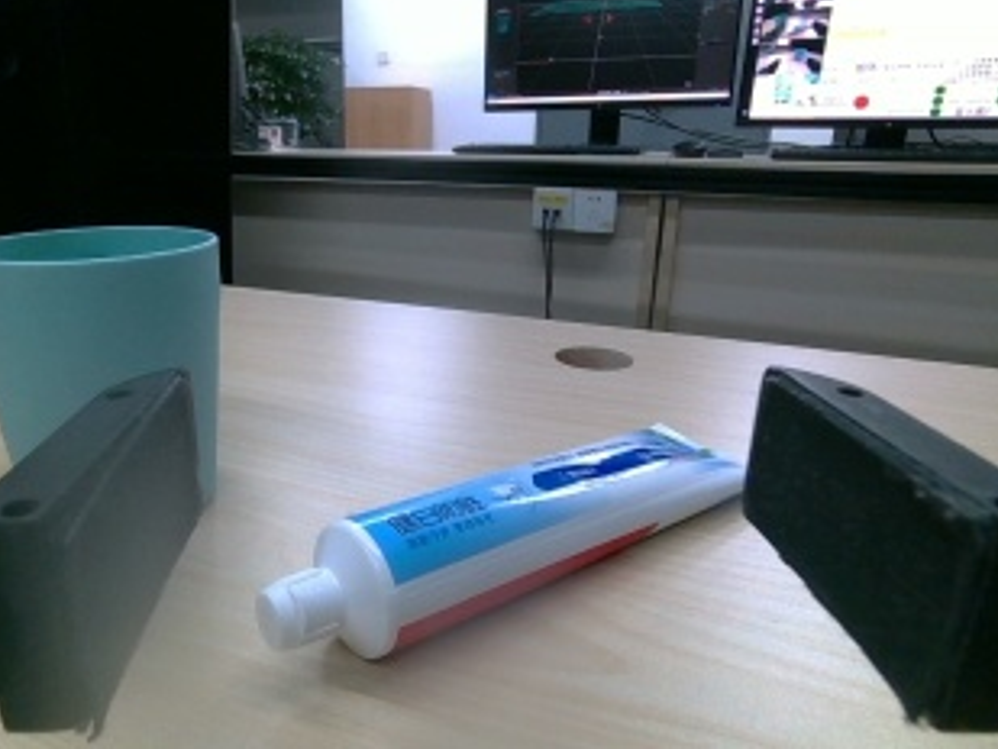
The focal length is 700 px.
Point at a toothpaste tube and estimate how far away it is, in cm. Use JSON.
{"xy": [505, 534], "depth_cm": 20.1}
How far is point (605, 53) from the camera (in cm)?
168.5
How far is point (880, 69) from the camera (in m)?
1.42
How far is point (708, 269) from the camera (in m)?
1.40
